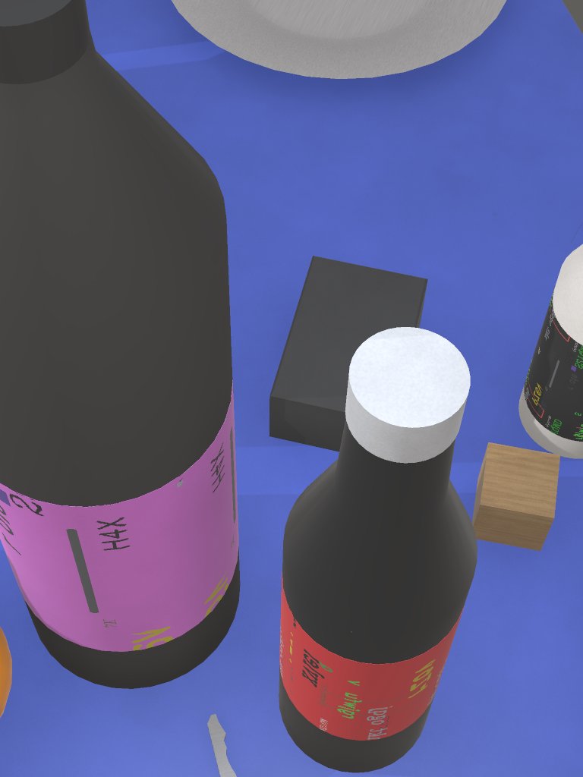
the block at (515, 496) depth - 52 cm
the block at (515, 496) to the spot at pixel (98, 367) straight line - 25 cm
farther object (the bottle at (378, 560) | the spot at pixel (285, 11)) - the spot at pixel (285, 11)
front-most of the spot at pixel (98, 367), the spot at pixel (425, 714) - the spot at pixel (98, 367)
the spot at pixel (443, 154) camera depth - 67 cm
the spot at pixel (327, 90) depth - 69 cm
